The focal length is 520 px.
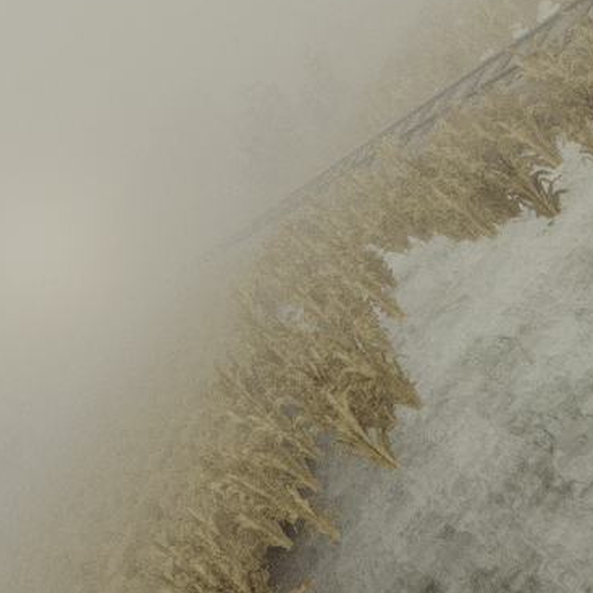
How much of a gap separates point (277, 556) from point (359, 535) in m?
1.97

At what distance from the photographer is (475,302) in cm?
965

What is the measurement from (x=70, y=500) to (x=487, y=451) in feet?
72.4

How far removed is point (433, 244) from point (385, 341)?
3.42 m

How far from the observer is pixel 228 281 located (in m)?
29.3

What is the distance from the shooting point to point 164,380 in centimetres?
2631

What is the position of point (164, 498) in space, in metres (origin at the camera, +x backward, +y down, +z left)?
(-14.21, 5.25, 3.59)

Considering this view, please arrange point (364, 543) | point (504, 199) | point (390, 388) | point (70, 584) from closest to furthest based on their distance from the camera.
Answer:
point (364, 543)
point (390, 388)
point (504, 199)
point (70, 584)

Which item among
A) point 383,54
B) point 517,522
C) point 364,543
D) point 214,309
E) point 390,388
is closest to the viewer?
point 517,522

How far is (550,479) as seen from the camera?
6.33m

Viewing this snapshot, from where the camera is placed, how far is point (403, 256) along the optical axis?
13553 mm

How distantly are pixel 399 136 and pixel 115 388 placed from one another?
2916 centimetres

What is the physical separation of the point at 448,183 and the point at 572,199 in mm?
2077

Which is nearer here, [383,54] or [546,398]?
[546,398]

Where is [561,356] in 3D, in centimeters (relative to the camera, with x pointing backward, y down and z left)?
(-732, 72, -346)

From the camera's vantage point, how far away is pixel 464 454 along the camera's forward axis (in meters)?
7.55

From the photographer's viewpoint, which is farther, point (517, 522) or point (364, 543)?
point (364, 543)

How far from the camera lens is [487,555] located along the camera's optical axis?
6346 mm

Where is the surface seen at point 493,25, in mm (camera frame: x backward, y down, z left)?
(-16923, -9144, -6539)

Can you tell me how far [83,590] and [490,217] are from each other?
46.4 feet

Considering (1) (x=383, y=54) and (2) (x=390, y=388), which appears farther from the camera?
(1) (x=383, y=54)
